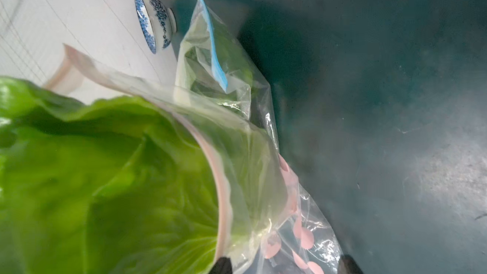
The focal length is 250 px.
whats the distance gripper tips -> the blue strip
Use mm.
Around 180 mm to the blue strip.

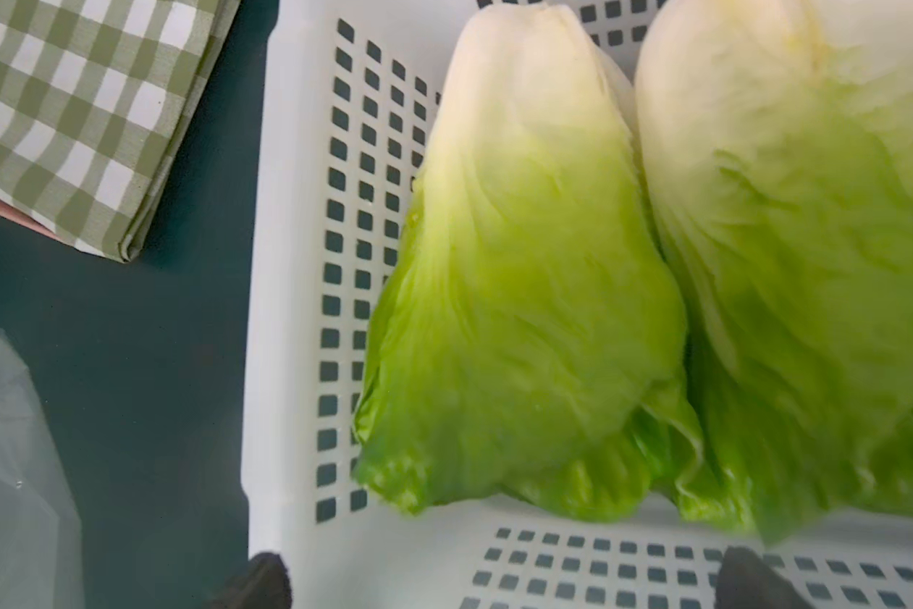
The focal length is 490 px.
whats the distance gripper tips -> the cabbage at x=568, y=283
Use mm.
Around 67 mm to the cabbage at x=568, y=283.

